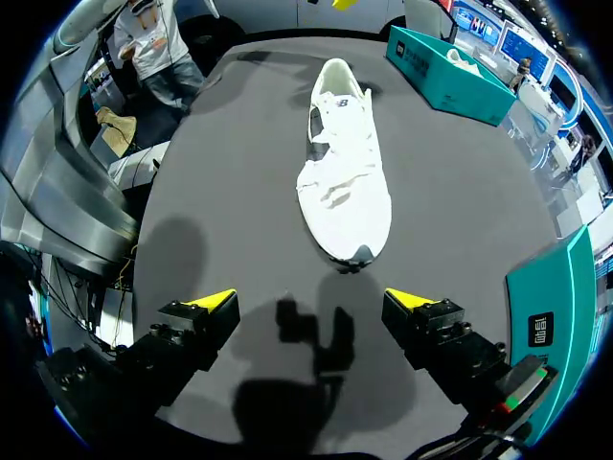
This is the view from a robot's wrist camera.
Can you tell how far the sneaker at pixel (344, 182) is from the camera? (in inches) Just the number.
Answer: 7.8
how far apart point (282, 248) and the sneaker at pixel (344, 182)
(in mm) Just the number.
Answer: 111
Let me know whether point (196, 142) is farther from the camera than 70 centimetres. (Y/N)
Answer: N
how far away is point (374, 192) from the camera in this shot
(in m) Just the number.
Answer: 0.197
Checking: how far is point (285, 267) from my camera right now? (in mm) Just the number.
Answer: 237
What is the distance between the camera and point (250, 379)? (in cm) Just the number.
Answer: 17.7
